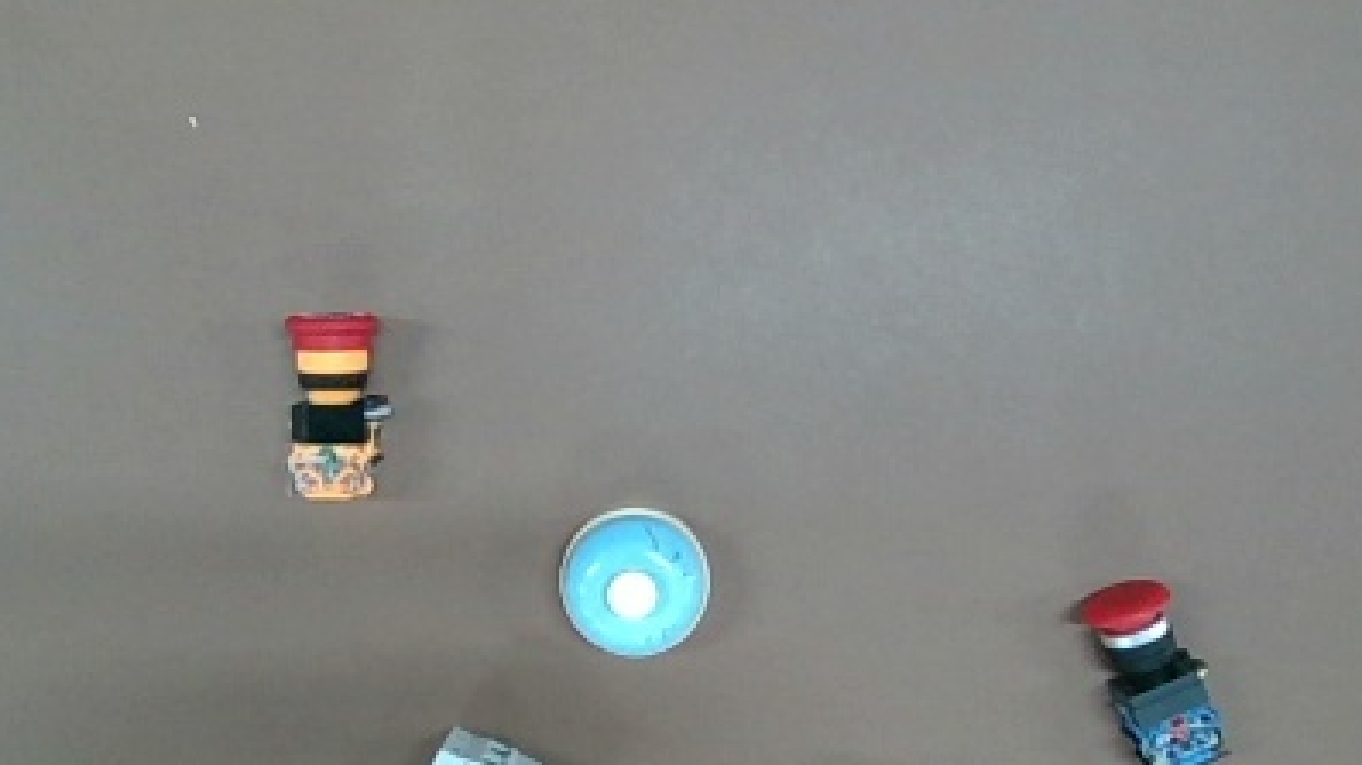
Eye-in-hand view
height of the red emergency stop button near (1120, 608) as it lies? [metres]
Around 0.031 m.
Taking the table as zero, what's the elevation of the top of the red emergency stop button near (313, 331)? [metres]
Around 0.031 m.
